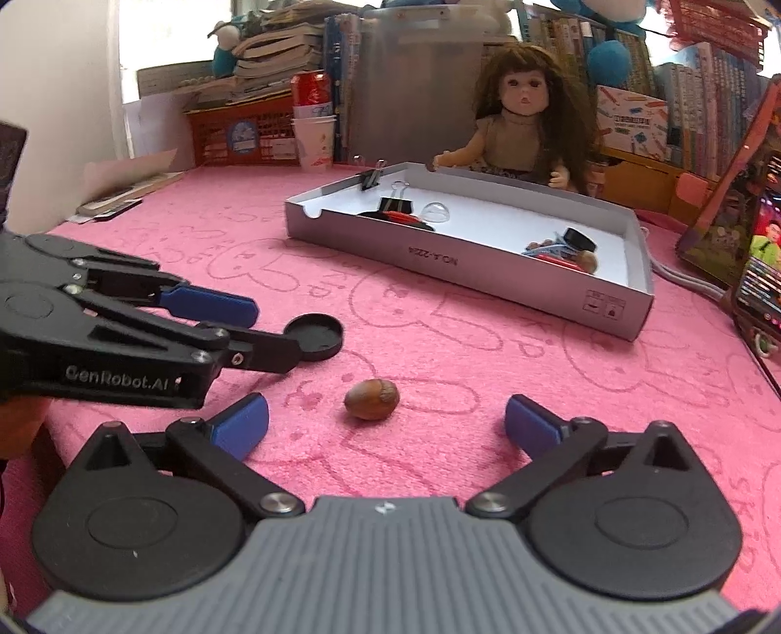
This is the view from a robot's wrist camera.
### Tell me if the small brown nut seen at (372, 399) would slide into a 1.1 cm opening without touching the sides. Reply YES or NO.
NO

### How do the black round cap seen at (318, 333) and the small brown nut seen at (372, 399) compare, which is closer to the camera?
the small brown nut

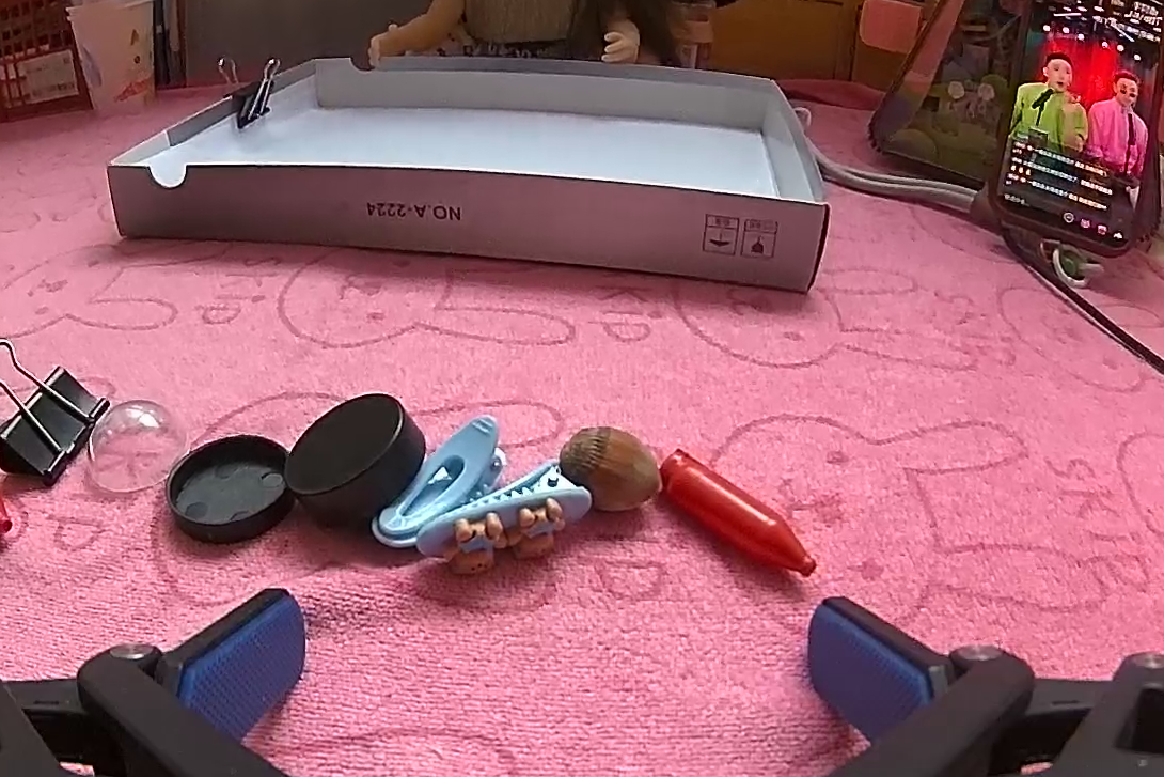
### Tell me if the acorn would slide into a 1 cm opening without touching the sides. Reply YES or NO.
NO

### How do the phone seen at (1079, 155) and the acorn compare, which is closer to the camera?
the acorn

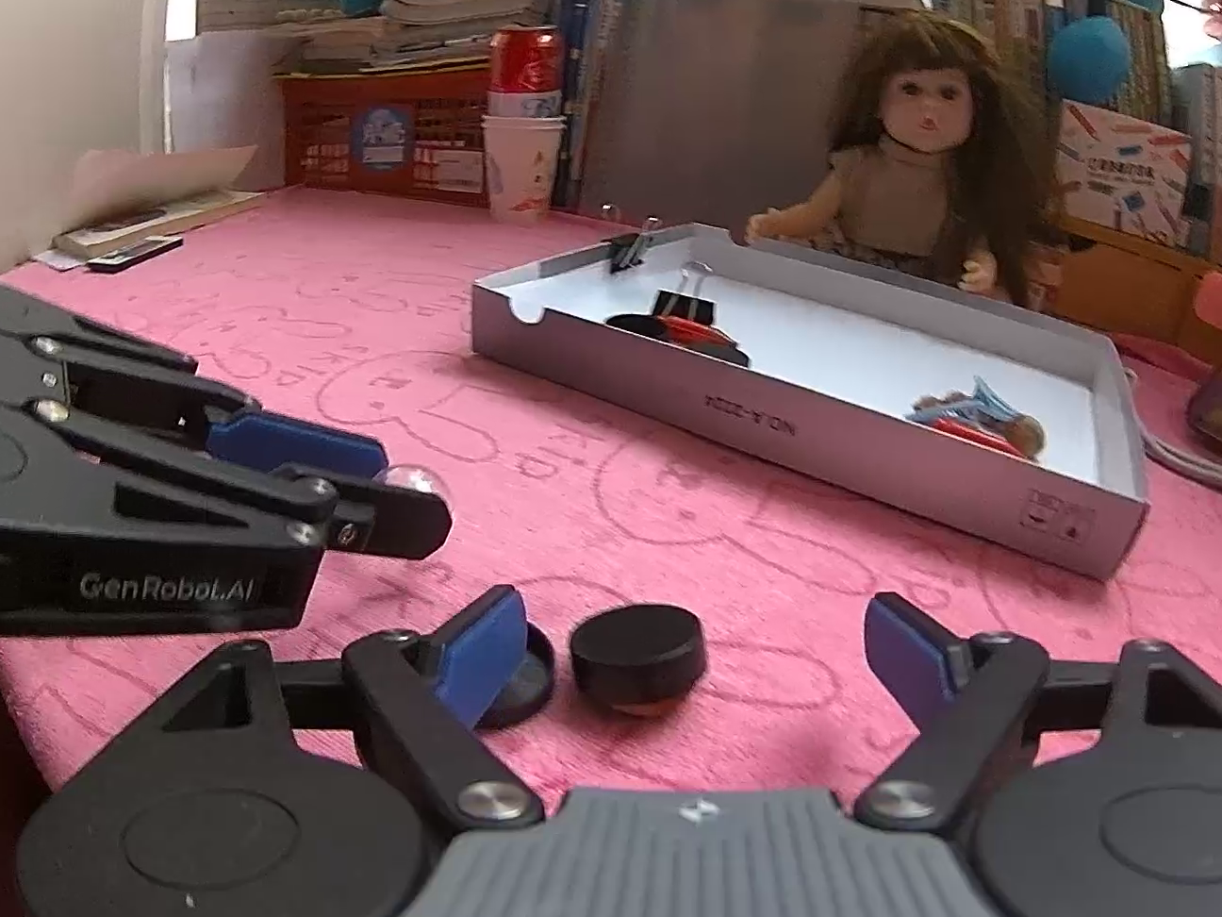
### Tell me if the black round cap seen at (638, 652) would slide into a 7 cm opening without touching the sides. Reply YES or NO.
YES

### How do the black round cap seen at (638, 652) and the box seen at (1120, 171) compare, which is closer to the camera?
the black round cap

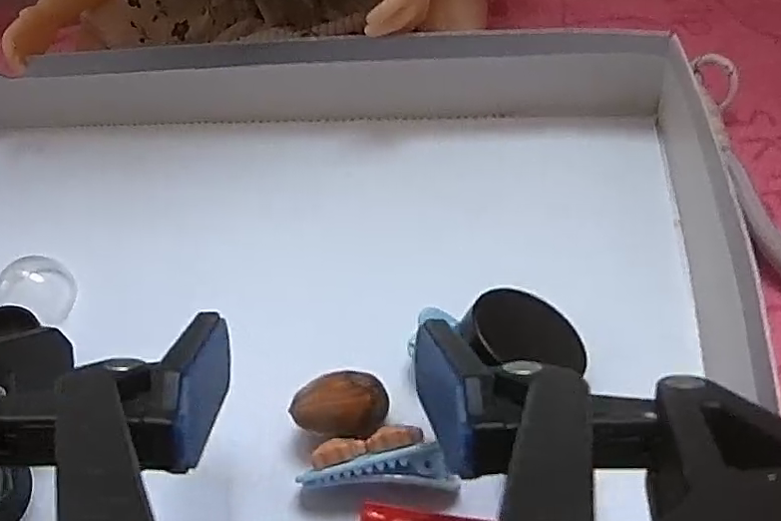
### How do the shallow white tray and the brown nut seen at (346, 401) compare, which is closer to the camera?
the brown nut

